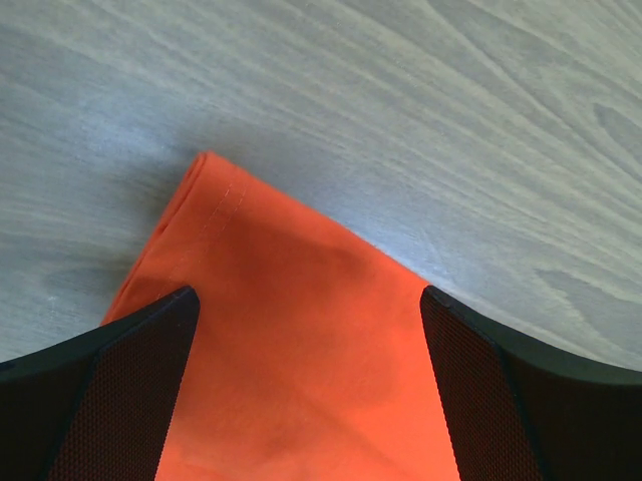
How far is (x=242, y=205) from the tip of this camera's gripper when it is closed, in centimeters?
4.2

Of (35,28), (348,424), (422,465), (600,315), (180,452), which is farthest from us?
(600,315)

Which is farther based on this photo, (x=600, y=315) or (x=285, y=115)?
(x=600, y=315)

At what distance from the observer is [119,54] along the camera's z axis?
136mm

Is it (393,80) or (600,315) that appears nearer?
(393,80)

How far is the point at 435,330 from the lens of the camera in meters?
0.130

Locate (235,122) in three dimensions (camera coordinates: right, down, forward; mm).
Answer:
(-34, -48, 152)

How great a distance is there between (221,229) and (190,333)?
0.039m

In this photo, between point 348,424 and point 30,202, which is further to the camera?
point 348,424

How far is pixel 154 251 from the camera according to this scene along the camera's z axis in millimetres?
144

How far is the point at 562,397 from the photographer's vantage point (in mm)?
61

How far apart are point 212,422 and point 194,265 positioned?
6.6 cm

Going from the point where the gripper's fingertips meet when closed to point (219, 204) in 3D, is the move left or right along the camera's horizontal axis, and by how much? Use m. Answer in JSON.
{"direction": "left", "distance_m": 0.033}

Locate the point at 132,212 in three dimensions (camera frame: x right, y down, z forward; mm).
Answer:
(-71, -12, 145)

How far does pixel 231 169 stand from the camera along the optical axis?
0.487 ft

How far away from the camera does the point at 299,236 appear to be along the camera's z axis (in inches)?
6.24

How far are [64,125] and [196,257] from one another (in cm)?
6.3

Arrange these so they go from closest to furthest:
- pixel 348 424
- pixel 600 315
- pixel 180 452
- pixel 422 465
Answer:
pixel 180 452, pixel 348 424, pixel 422 465, pixel 600 315

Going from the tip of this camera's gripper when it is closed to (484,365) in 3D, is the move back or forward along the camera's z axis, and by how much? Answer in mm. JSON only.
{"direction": "back", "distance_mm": 58}

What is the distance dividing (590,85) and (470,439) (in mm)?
201

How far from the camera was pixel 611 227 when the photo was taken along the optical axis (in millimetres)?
227

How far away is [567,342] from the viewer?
0.753ft

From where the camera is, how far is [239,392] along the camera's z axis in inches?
6.36

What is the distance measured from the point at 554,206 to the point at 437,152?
0.080 meters

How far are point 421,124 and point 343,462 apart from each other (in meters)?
0.163

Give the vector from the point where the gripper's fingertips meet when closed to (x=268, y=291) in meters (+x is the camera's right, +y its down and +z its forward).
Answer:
(-0.016, 0.000, 0.010)

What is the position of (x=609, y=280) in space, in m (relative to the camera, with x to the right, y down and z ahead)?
(0.172, 0.021, 0.233)
